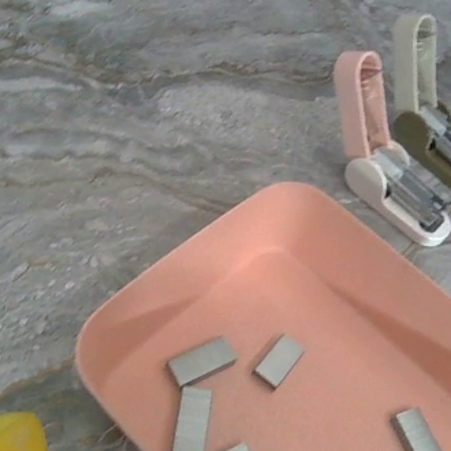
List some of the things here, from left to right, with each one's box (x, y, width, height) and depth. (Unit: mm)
silver staple strip: [168, 338, 68, 49]; 227 mm
silver staple strip: [254, 335, 51, 55]; 236 mm
pink and white stapler: [333, 51, 118, 196]; 289 mm

